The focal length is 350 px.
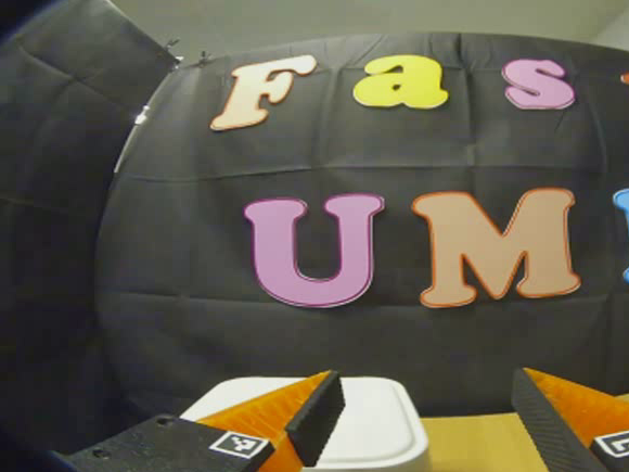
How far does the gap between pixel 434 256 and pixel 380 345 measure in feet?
0.788

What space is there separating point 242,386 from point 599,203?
2.432 feet

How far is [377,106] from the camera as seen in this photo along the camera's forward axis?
28.66 inches

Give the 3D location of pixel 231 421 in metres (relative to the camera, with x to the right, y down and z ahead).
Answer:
(-0.035, 0.070, 0.101)

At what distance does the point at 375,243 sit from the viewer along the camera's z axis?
2.207 feet

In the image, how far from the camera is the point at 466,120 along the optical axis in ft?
2.127

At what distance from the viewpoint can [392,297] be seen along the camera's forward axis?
26.04 inches

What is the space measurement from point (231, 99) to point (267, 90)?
0.358ft

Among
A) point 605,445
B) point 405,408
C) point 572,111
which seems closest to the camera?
point 605,445

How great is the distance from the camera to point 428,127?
673 mm

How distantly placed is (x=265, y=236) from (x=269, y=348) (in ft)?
0.933

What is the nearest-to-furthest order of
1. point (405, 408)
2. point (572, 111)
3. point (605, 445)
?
point (605, 445), point (405, 408), point (572, 111)

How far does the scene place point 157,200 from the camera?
858 mm

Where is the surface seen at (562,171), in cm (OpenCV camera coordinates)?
(49.5, -15.7, 55.1)

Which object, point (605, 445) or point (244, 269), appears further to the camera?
point (244, 269)

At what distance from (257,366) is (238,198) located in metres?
0.437

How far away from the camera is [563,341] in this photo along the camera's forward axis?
537mm

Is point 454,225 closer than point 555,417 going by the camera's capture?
No

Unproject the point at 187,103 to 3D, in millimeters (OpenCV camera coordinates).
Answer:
(-411, -424, 899)

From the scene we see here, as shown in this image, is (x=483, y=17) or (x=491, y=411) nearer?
(x=491, y=411)

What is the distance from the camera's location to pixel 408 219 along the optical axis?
0.653 metres

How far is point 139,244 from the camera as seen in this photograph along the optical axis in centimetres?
86.0

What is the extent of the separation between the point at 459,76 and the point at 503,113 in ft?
0.519
